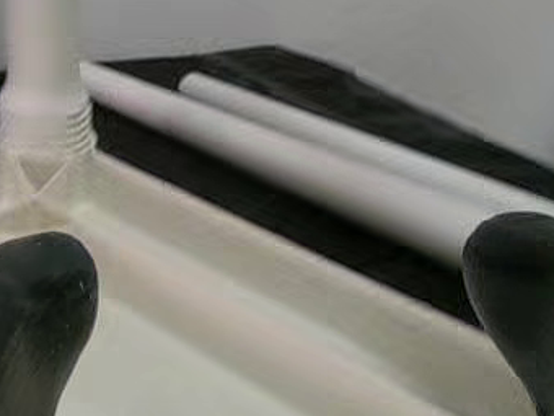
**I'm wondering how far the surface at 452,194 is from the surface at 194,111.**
181 millimeters

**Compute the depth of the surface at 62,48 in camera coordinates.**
321 millimeters

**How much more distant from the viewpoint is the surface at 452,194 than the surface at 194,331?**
106 millimeters

